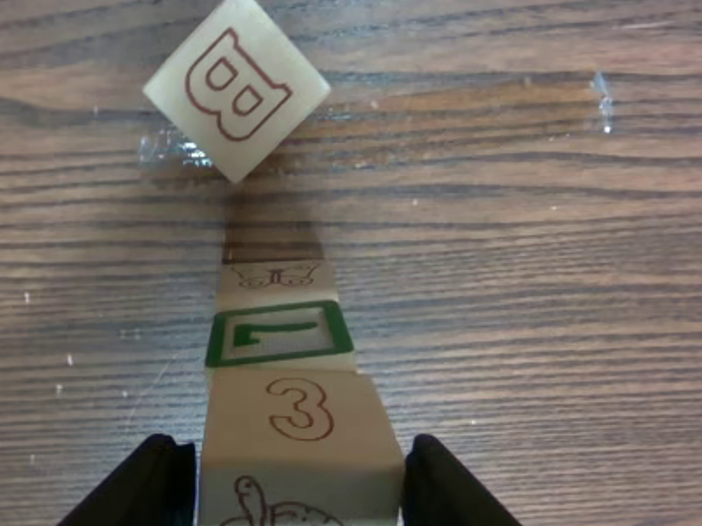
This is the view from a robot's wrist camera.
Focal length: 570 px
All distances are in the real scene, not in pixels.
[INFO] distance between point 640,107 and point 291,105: 0.10 meters
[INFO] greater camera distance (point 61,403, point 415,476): point 61,403
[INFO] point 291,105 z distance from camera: 0.12 meters
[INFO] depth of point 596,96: 0.17 meters
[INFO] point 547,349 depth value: 0.19 meters
